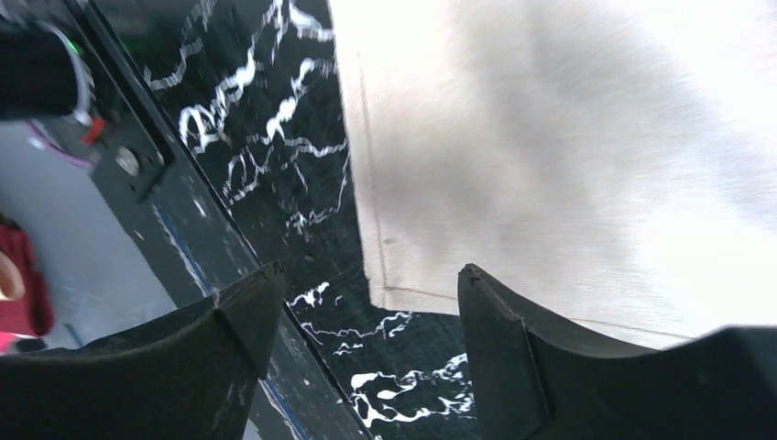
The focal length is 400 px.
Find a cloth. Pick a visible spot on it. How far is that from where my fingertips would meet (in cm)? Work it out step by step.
Where the fingertips would meet: pixel (368, 271), depth ≈ 14.9 cm
Cloth: pixel (25, 313), depth ≈ 46.1 cm
Forward = object depth - fingertip depth = 46.1 - 14.9 = 31.2 cm
Right of the fingertips ≈ -41.9 cm
Down from the fingertips ≈ 8.8 cm
Straight-line distance = √(forward² + right² + down²) = √(31.2² + (-41.9)² + 8.8²) = 53.0 cm
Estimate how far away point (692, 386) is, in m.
0.040
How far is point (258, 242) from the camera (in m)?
0.266
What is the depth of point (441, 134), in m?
0.180
